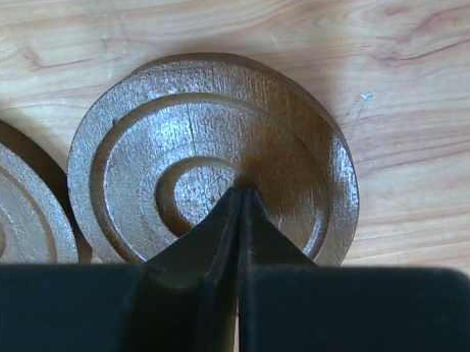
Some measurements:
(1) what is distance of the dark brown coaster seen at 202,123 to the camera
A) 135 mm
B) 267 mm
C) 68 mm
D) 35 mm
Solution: A)
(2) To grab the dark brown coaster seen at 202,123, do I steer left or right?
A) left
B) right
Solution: A)
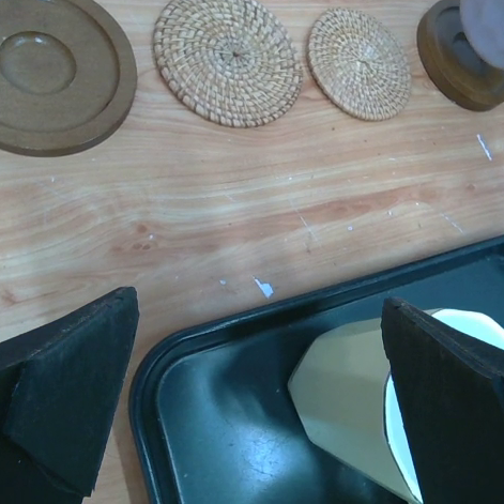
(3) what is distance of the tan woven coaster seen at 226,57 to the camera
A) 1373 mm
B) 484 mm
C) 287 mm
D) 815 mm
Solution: C)
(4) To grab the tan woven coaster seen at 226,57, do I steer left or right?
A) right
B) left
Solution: B)
